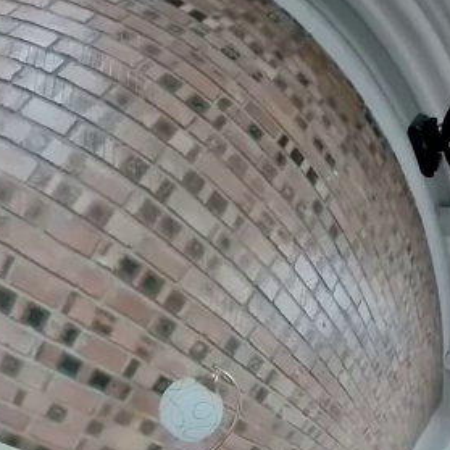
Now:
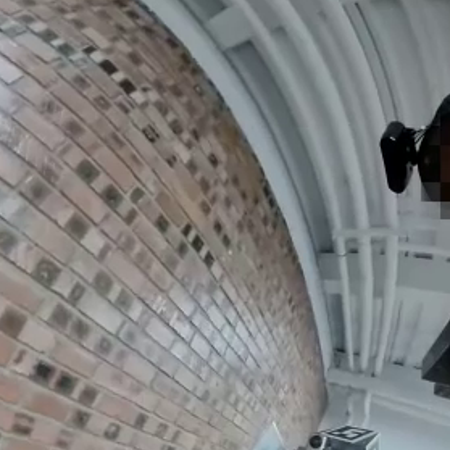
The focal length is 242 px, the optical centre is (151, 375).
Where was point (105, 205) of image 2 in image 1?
[192, 111]
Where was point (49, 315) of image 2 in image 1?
[136, 209]
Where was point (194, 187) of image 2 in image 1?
[286, 102]
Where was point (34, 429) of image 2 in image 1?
[115, 330]
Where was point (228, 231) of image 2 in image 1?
[330, 150]
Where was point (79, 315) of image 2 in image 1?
[169, 212]
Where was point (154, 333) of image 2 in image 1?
[251, 244]
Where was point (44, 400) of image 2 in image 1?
[128, 300]
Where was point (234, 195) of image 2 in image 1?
[333, 116]
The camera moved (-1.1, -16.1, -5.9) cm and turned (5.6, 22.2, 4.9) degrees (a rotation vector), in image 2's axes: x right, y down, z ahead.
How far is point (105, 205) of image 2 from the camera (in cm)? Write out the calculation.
Same point in image 1: (192, 111)
Lens distortion: too large to triangulate
Depth ~ 49.1 cm
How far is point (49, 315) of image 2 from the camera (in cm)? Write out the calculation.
Same point in image 1: (136, 209)
Lens distortion: too large to triangulate
Depth ~ 48.4 cm
